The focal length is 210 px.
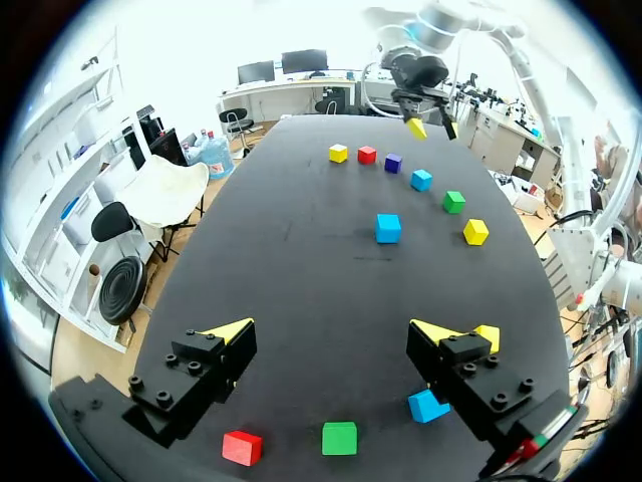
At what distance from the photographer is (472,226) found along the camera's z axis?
0.926 ft

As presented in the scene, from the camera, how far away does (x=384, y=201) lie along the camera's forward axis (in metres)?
0.364

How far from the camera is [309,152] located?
0.497m

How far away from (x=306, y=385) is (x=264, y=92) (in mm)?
3588

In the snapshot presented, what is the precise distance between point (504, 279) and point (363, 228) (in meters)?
0.250

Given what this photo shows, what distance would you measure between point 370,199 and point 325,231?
0.111 metres

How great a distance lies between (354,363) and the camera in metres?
0.199

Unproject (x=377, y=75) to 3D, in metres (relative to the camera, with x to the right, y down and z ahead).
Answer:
(0.586, -2.112, 1.960)

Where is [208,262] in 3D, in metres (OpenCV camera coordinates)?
(-0.188, 0.026, 0.285)

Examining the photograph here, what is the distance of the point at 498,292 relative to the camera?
0.237 metres

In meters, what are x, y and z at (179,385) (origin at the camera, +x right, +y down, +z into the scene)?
(-0.048, 0.044, 0.042)

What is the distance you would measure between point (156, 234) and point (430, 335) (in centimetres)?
131.5

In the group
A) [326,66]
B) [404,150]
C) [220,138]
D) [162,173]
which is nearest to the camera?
[404,150]

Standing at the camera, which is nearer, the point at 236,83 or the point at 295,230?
the point at 295,230

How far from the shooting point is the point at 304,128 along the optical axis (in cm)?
62.7

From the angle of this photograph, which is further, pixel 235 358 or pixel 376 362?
pixel 376 362

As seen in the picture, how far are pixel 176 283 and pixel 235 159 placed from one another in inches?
87.19

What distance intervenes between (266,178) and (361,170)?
20.6cm

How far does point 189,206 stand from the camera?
1.009 metres

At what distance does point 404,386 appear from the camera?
0.178 metres

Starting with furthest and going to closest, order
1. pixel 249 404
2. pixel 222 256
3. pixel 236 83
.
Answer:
pixel 236 83
pixel 222 256
pixel 249 404

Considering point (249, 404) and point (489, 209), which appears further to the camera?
point (489, 209)

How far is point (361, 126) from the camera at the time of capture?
625 mm
